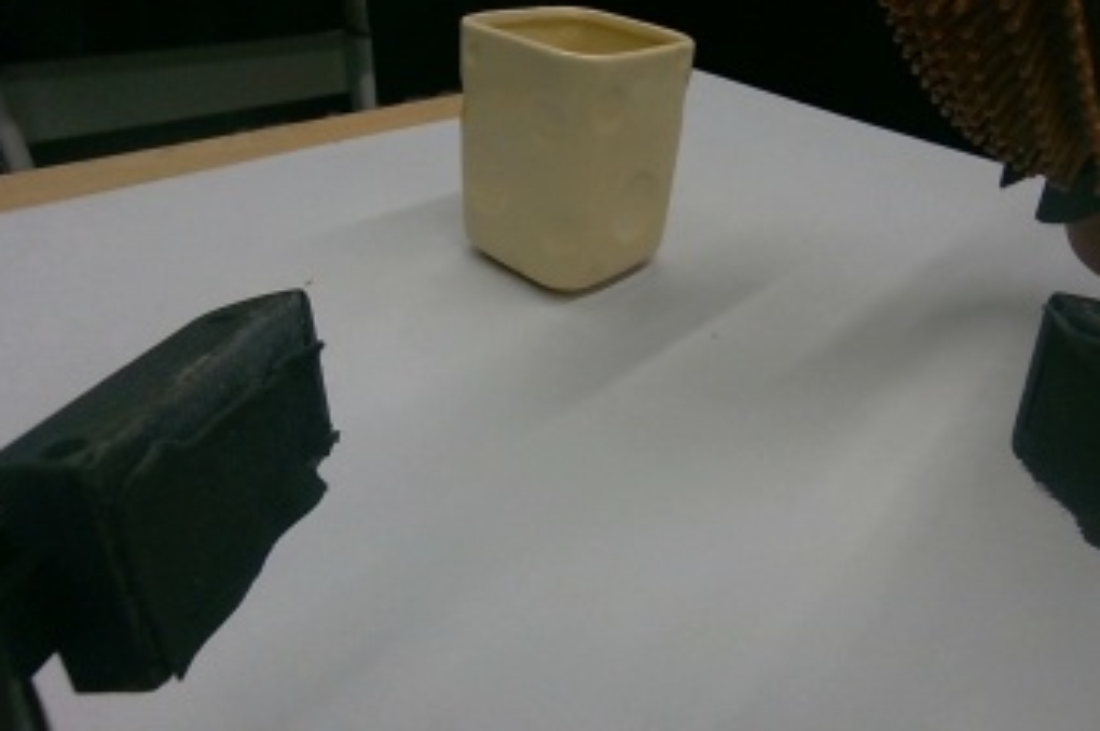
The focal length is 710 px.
Q1. Does the cream square cup at <577, 76> stretch wider than 68 millimetres? Write 1 for yes and 0 for no.
A1. 1

Q2. What is the maximum extent of the cream square cup at <577, 76>? [millimetres] A rough figure will do. Write numbers in words.
A2. one hundred thirty-eight millimetres

